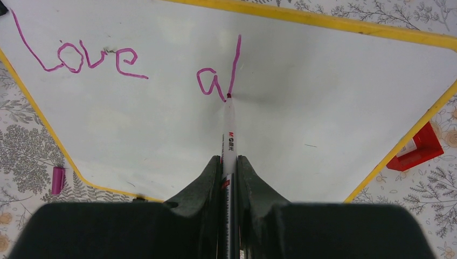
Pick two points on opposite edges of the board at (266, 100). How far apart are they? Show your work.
True size ≈ 35.2 cm
Opposite edges: (29, 98), (439, 102)
Apparent size = √((439 − 29)² + (102 − 98)²) = 410 px
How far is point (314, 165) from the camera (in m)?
0.23
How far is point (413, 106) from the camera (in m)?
0.17
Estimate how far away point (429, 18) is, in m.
0.36
